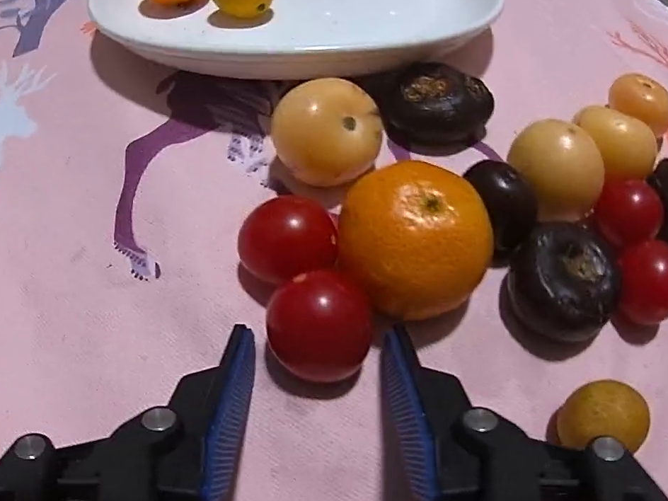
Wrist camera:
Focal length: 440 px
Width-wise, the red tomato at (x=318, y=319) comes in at 2.7 cm.
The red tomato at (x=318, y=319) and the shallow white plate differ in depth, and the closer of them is the red tomato.
